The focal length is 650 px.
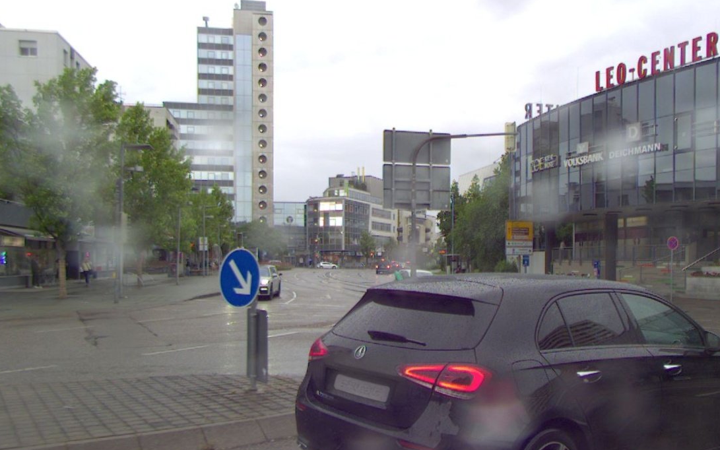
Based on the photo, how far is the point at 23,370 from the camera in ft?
28.7

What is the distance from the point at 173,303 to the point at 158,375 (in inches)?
27.3

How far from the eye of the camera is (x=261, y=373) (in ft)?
21.7

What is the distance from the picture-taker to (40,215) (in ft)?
85.6

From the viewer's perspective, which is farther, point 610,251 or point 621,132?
point 610,251

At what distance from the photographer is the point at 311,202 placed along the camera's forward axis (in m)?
6.83

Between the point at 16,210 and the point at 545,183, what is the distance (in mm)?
32705

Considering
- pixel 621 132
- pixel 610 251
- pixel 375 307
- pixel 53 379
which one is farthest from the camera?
pixel 610 251

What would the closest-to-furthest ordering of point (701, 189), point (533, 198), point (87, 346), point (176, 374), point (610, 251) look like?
point (176, 374) → point (87, 346) → point (701, 189) → point (610, 251) → point (533, 198)

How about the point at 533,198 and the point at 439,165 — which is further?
the point at 533,198

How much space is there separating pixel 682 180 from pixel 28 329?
28863 mm

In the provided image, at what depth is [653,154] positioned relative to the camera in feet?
104

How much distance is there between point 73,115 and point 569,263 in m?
35.6

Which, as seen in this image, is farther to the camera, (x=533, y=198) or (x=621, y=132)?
(x=533, y=198)

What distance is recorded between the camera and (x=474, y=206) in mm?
63271

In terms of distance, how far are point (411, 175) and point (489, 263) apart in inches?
1711

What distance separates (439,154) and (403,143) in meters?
1.31

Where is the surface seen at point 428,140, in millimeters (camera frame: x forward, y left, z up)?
(21424, -2266, 2660)

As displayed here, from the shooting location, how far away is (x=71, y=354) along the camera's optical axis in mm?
10076

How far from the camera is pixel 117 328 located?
45.3 ft

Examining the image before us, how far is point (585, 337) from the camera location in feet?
13.0

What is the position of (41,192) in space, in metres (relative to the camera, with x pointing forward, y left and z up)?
(25.39, 12.14, 1.18)

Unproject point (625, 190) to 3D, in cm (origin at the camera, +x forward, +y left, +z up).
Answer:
(3230, -1331, 165)
